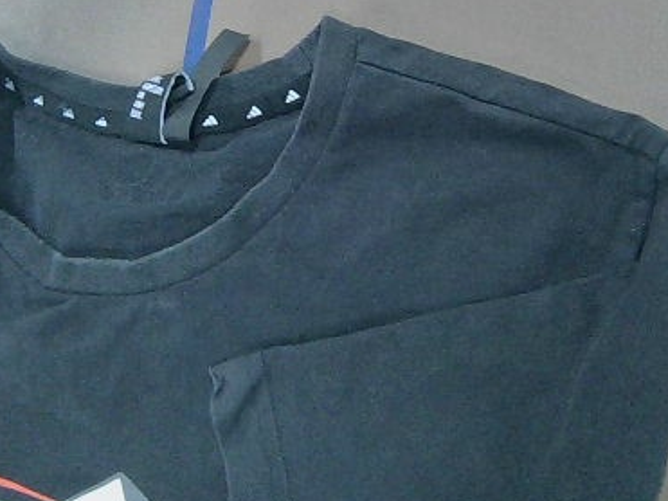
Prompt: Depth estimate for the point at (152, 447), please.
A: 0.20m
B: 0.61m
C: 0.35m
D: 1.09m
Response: C

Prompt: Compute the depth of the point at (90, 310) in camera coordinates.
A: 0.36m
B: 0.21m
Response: A

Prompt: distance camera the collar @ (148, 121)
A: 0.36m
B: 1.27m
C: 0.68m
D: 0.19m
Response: A

